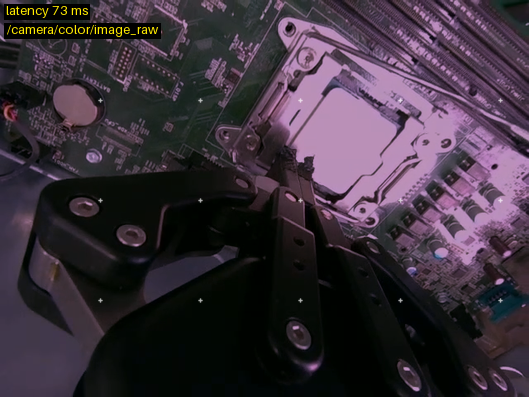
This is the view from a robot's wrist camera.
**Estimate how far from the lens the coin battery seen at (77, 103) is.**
14.9 centimeters

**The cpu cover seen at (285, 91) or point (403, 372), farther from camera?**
The cpu cover seen at (285, 91)

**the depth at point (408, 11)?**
13.0 centimeters

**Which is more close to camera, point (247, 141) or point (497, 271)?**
Point (247, 141)

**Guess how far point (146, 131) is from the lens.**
16.2 centimeters

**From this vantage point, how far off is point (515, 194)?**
17.5 centimeters

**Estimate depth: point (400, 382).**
6.2 centimeters

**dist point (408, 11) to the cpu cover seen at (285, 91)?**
5.8 centimeters

